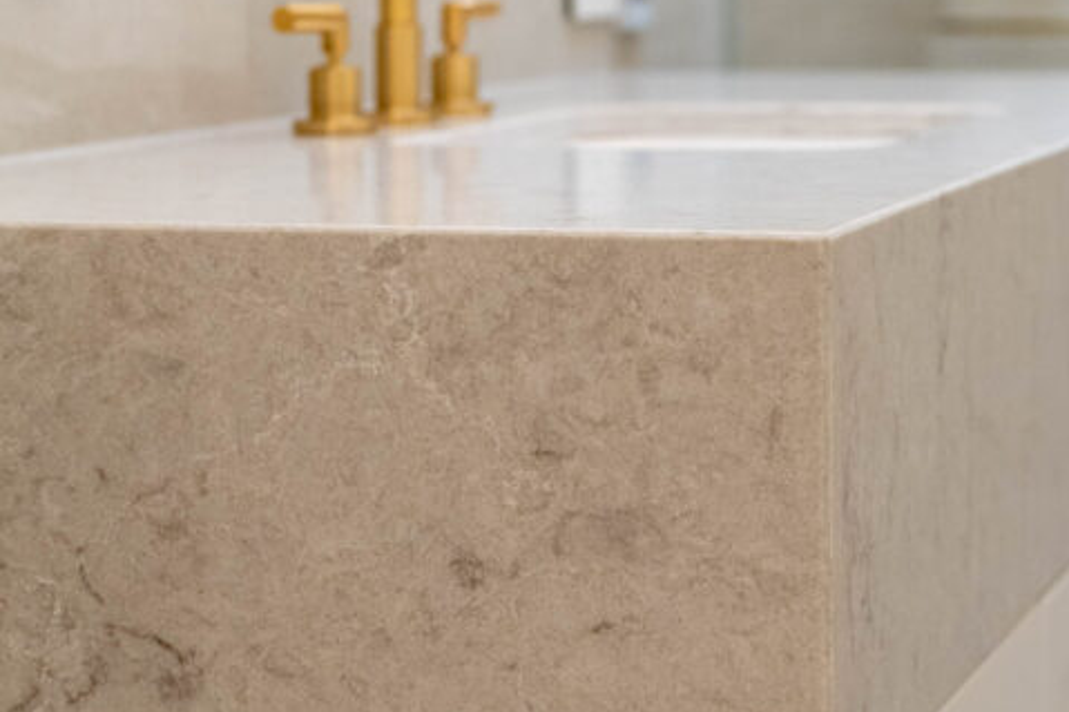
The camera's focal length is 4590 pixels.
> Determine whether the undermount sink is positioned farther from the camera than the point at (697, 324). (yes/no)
yes
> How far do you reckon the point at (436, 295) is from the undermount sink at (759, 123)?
about 0.82 m
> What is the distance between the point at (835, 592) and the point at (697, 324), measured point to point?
about 0.10 m
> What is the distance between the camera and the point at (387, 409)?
about 1.61 m
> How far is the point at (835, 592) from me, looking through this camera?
about 1.60 m
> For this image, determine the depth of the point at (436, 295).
about 1.60 m
